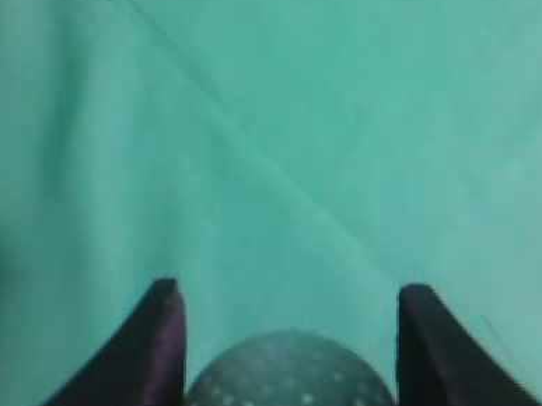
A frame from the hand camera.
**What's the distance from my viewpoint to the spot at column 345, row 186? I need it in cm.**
Estimated at 27.3 cm.

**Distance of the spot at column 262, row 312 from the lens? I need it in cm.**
27.0 cm from the camera.

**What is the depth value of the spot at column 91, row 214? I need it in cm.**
It's roughly 27.3 cm from the lens.

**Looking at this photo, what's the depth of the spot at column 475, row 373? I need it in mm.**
It's about 89 mm away.

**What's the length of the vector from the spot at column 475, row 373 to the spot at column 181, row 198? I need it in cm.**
Estimated: 19.6 cm.

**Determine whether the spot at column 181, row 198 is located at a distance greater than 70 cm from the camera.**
No.

